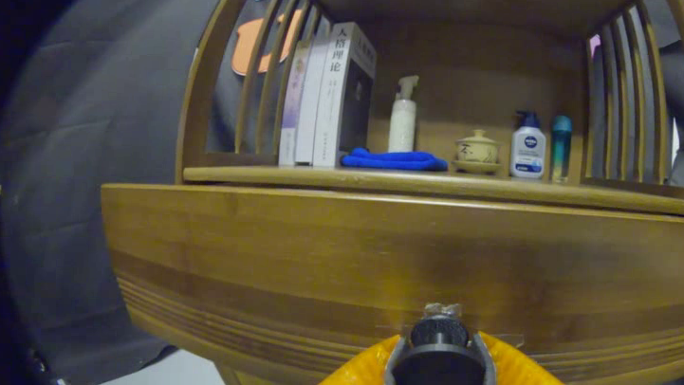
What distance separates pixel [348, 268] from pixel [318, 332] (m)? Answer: 0.049
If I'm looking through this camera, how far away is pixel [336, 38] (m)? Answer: 0.428
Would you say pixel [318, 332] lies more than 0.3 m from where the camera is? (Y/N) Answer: N
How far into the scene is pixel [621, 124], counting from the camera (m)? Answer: 0.295
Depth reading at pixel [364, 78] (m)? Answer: 0.510
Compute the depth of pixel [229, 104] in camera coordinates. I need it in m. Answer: 1.033
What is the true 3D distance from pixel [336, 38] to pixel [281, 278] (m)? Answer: 0.427
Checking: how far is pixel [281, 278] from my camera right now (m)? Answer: 0.152
